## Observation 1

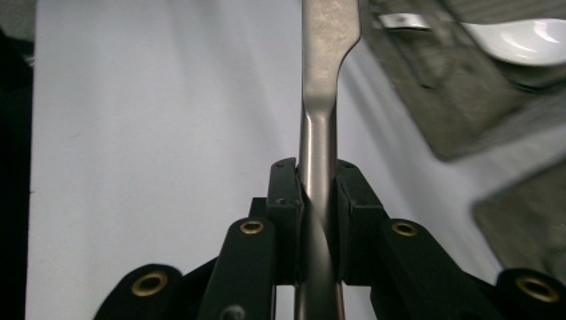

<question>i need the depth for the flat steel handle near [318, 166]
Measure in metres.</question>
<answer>0.093 m</answer>
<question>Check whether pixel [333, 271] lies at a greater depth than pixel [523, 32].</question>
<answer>No</answer>
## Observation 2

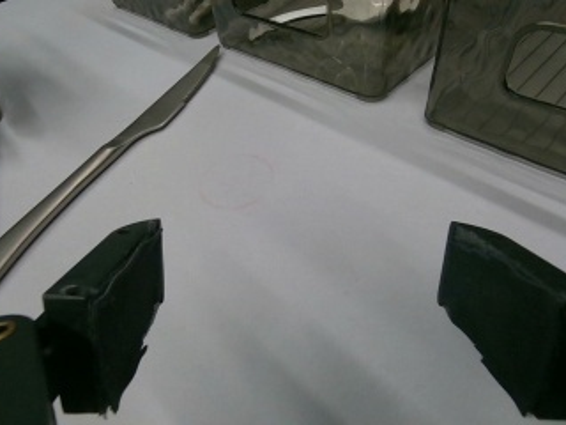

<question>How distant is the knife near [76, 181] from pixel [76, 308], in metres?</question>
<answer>0.173 m</answer>
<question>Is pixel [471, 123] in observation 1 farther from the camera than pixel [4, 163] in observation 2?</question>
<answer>No</answer>
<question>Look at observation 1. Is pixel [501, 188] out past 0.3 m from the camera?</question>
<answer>No</answer>
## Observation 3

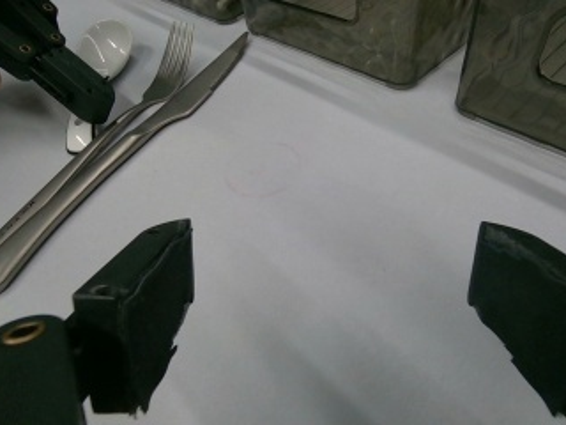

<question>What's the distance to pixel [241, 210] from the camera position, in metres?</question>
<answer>0.182 m</answer>
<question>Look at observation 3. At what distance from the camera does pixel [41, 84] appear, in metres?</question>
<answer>0.214 m</answer>
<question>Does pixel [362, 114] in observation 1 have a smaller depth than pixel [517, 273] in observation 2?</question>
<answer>No</answer>
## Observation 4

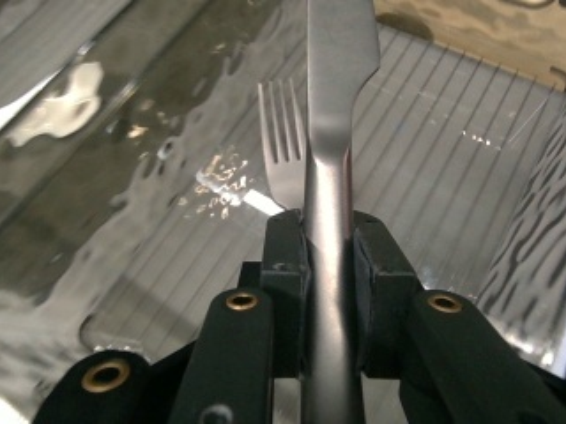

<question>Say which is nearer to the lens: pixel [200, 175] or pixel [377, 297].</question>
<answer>Pixel [377, 297]</answer>
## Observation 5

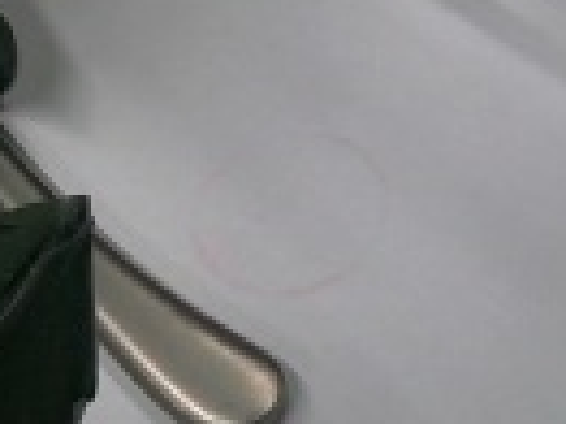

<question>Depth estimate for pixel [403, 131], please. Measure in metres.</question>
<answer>0.192 m</answer>
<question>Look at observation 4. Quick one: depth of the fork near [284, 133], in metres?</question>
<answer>0.210 m</answer>
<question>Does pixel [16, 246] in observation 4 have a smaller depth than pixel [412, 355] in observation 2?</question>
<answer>No</answer>
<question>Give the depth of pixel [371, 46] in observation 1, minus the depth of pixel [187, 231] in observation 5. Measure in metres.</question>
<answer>0.029 m</answer>
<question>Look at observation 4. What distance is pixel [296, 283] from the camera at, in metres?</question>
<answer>0.078 m</answer>
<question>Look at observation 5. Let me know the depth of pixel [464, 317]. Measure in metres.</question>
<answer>0.165 m</answer>
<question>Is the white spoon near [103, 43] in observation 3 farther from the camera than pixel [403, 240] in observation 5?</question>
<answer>Yes</answer>
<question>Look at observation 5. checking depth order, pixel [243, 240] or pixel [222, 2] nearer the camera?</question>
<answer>Pixel [243, 240]</answer>
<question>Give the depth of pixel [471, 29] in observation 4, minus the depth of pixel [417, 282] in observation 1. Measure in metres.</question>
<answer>0.165 m</answer>
